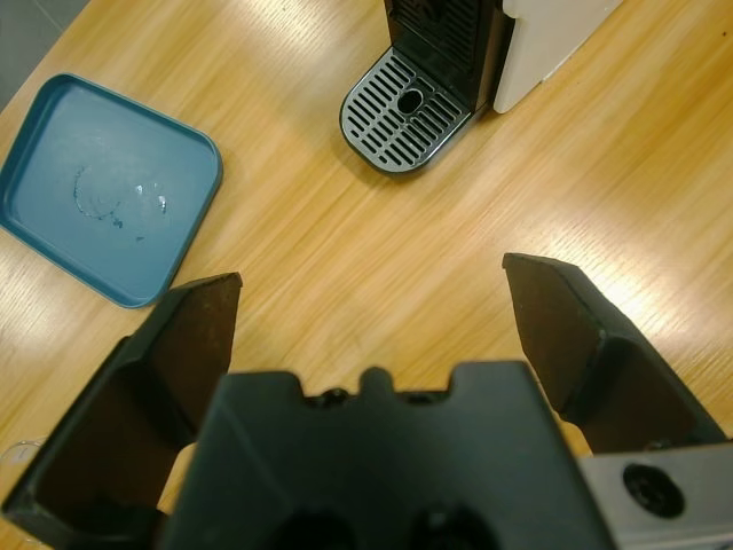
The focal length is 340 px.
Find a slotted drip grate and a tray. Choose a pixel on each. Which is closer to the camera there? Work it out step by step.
Slotted drip grate: at (403, 115), depth: about 25.3 cm
Tray: at (109, 189), depth: about 32.0 cm
Compare the depths: 25.3 < 32.0
Closer: slotted drip grate
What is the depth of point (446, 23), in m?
0.193
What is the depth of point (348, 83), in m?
0.288
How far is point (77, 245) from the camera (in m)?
0.323
